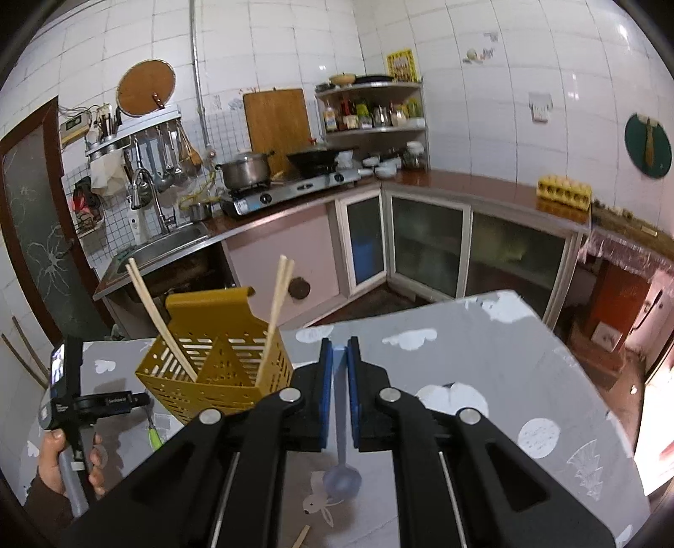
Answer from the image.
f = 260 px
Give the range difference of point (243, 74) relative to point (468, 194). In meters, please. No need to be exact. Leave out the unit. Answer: 0.2
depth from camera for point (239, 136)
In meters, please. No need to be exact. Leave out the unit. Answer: 1.3
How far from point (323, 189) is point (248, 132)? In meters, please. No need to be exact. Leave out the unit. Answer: 0.7
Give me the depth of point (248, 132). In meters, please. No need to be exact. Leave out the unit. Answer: 1.4
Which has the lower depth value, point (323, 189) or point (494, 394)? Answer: point (494, 394)
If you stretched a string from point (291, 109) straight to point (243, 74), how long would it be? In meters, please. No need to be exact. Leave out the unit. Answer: 0.4
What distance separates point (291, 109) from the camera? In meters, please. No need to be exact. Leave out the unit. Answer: 1.5
